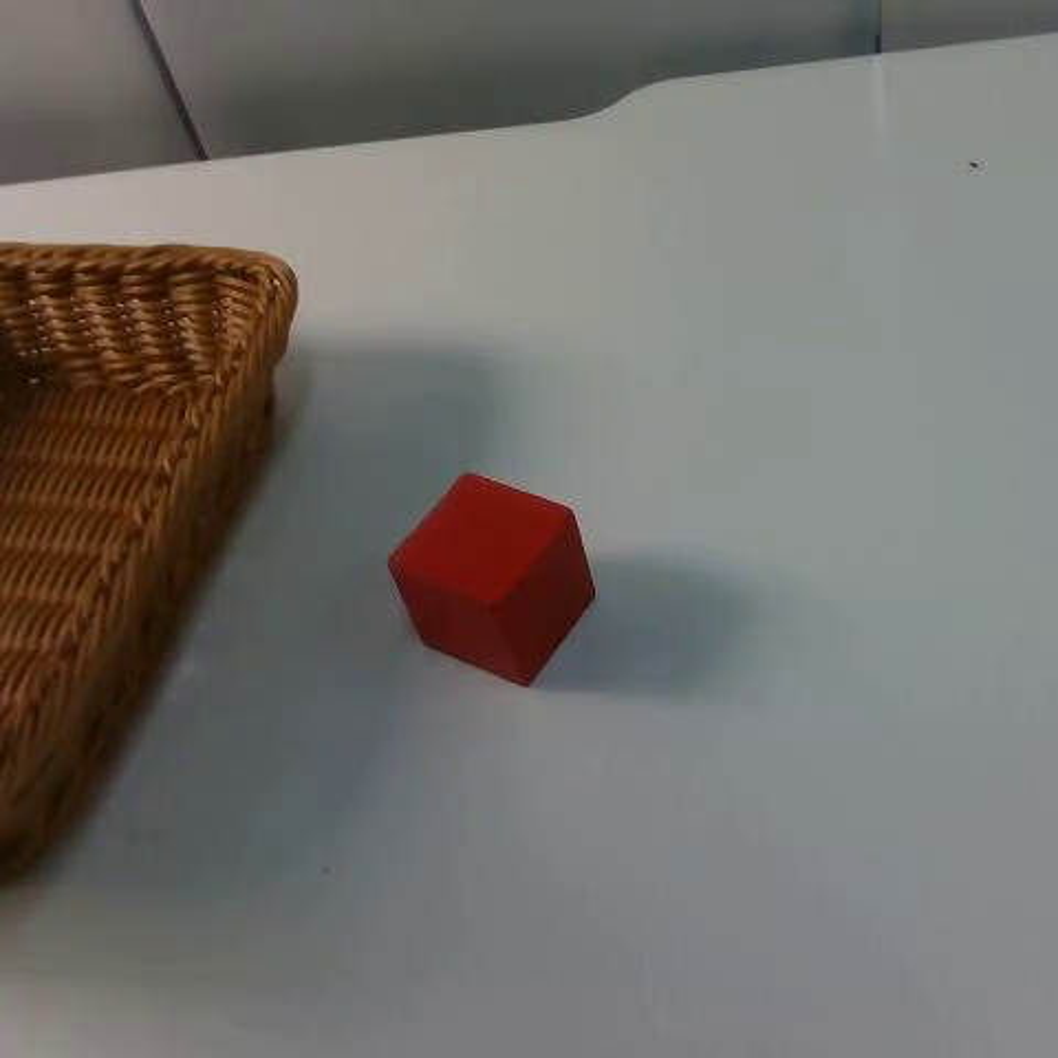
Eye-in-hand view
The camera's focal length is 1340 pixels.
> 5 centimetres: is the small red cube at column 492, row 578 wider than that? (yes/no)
Yes
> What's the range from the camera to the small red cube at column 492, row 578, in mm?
Approximately 467 millimetres.
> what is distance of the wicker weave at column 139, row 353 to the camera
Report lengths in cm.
60.3 centimetres, roughly.
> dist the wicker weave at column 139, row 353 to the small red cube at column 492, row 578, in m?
Straight line: 0.244 metres.
